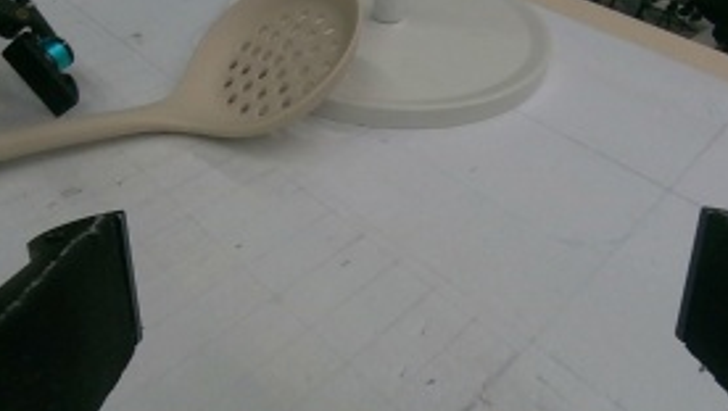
[request] Give me the range from the camera to the surface at x=650, y=246. In meters, please.
[reply] 0.248
[request] Would you say the surface at x=191, y=401 or the surface at x=25, y=185 is farther from the camera?
[reply] surface at x=25, y=185
[request] what is distance of the surface at x=178, y=114 to the camera
In meters, please.
[reply] 0.287
[request] hey which is further back, the surface at x=114, y=114 or the surface at x=431, y=243
[reply] surface at x=114, y=114
[request] Range to the surface at x=602, y=309? In meters, please.
[reply] 0.221
[request] Please compute the straight-line distance between the surface at x=431, y=243 and the surface at x=602, y=309. In meters, please.
[reply] 0.070
[request] Find the real distance, not the image one, between the surface at x=191, y=401 and the surface at x=650, y=246. In meters, please.
[reply] 0.195
